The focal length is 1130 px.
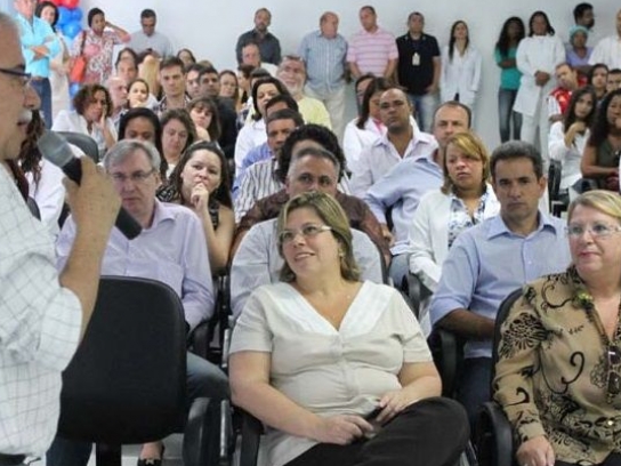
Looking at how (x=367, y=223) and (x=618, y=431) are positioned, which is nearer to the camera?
(x=618, y=431)

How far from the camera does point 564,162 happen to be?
7161mm

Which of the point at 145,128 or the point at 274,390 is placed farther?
the point at 145,128

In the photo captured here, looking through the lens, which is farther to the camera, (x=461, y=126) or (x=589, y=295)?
(x=461, y=126)

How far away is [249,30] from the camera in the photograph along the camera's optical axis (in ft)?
39.6

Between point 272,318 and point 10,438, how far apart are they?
4.48 ft

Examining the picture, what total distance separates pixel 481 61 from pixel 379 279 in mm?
9029

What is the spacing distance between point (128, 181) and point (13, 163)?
373 millimetres

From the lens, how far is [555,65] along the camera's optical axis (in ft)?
37.8

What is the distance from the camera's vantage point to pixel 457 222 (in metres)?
4.08

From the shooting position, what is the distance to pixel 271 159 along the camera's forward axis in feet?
16.5

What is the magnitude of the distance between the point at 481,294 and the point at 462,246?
0.16m

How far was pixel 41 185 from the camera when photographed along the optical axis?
4.79 meters

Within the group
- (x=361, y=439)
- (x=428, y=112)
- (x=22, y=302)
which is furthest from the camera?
(x=428, y=112)

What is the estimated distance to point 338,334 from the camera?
2.79 m

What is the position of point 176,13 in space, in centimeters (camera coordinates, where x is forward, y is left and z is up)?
(1205, 143, 235)

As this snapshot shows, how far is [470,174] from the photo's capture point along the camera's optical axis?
4137 millimetres

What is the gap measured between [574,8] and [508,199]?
9089 millimetres

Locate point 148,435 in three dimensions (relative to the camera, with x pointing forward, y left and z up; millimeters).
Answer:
(2751, 396, -497)

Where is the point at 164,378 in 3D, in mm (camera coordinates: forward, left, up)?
(2724, 353, -353)

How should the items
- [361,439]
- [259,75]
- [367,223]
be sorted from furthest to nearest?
[259,75] > [367,223] > [361,439]

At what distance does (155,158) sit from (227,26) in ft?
28.2

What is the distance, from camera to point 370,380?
2765 millimetres
